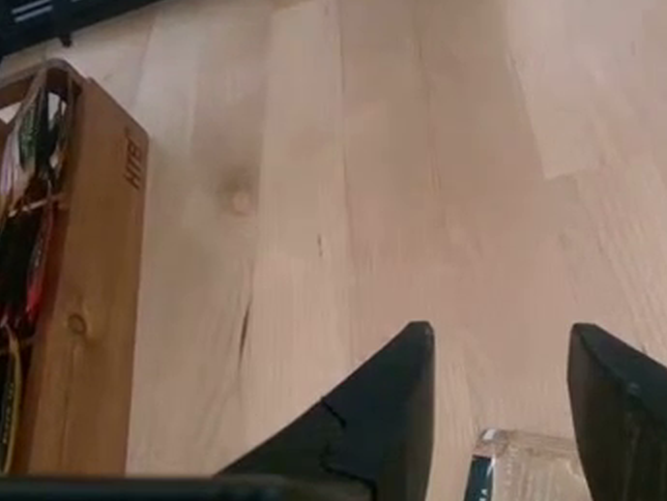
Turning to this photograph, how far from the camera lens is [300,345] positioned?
0.275m

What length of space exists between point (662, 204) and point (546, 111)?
76 millimetres

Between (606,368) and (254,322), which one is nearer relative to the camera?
(606,368)

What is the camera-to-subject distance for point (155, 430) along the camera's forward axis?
283 millimetres

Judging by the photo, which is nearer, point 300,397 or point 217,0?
point 300,397

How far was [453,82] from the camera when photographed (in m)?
0.322

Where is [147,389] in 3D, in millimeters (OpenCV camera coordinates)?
(-81, 62, 297)

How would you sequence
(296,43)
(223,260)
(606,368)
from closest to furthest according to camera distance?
(606,368) < (223,260) < (296,43)

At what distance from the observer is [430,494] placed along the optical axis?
0.716 feet

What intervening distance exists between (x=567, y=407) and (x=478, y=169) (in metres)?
0.120

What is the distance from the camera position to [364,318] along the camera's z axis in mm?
269

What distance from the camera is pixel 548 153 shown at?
27.3 cm

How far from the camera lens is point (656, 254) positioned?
228 millimetres

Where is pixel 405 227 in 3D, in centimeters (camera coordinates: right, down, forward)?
(3.3, -1.1, 28.6)

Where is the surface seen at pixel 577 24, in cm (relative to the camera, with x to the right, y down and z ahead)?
(12.4, -11.6, 30.8)

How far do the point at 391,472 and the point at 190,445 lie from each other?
221 millimetres

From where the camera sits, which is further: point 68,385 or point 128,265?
point 128,265

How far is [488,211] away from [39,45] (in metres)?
0.401

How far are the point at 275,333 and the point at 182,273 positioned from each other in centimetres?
7.0

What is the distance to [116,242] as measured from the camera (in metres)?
0.318

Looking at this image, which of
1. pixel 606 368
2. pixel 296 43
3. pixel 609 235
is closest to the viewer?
pixel 606 368

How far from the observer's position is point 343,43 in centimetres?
37.5

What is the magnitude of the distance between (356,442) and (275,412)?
0.665 feet
